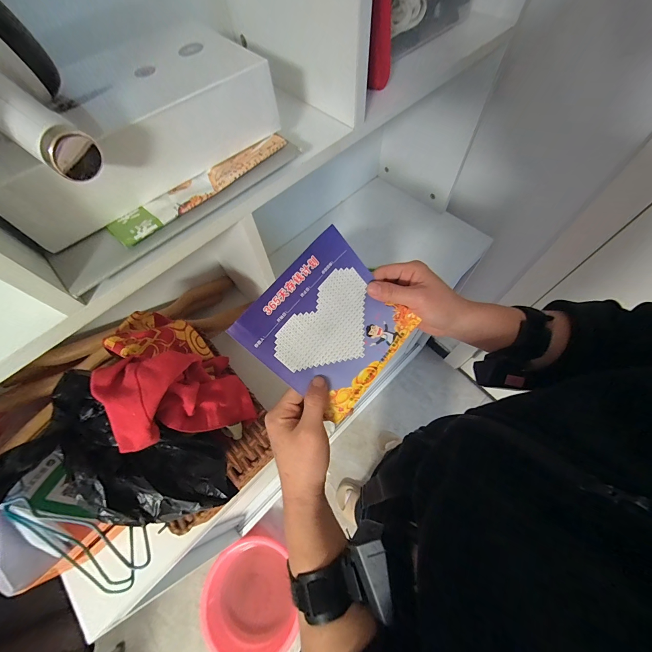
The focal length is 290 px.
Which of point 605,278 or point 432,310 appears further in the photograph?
point 605,278

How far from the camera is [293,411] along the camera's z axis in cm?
28.3

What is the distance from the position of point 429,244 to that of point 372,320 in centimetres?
56.0

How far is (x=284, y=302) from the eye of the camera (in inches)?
10.93

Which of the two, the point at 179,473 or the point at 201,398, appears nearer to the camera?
the point at 179,473

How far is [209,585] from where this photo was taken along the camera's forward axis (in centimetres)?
103.2

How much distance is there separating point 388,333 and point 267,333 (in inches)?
5.11

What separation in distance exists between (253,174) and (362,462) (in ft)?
4.07

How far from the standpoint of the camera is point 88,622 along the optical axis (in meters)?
0.46

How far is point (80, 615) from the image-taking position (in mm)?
451

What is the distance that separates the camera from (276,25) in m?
0.34

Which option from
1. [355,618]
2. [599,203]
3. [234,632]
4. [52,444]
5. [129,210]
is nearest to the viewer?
[355,618]

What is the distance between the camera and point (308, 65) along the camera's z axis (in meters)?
0.34

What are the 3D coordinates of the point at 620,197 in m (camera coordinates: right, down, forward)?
(0.597, -0.261, 0.583)

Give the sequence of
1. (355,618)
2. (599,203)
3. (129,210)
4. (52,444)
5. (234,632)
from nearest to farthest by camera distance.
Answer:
1. (355,618)
2. (129,210)
3. (52,444)
4. (599,203)
5. (234,632)

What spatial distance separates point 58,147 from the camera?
18.5 cm

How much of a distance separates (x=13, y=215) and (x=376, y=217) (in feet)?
2.40

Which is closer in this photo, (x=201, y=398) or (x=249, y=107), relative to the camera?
(x=249, y=107)

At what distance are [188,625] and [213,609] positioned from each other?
0.15 metres

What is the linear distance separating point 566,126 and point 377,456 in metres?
1.24

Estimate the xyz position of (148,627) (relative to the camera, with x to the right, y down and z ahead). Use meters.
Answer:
(-0.637, 1.079, 1.032)

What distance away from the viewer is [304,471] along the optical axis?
0.26m

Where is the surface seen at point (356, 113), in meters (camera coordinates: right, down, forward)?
(0.036, -0.247, 0.336)
